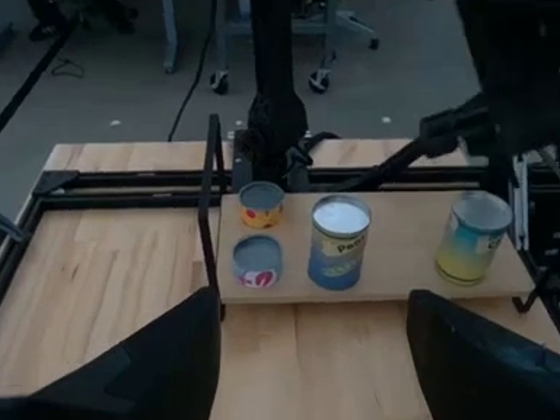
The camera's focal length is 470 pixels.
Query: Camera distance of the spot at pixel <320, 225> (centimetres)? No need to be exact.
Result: 53 cm
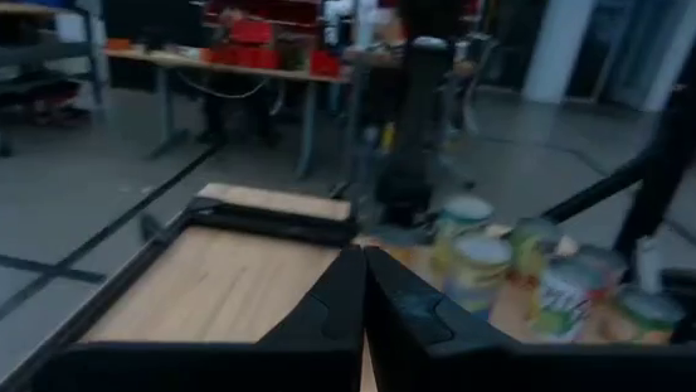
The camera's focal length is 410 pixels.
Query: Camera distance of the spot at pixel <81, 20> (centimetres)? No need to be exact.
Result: 352 cm
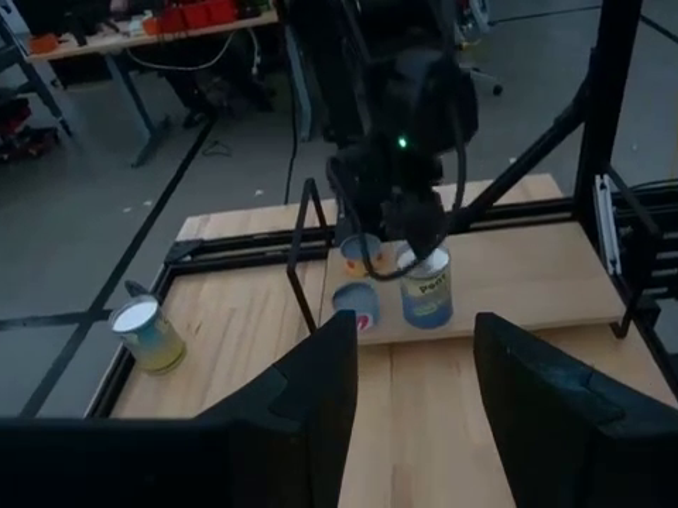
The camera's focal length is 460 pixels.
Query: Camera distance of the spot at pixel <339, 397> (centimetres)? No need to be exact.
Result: 8 cm
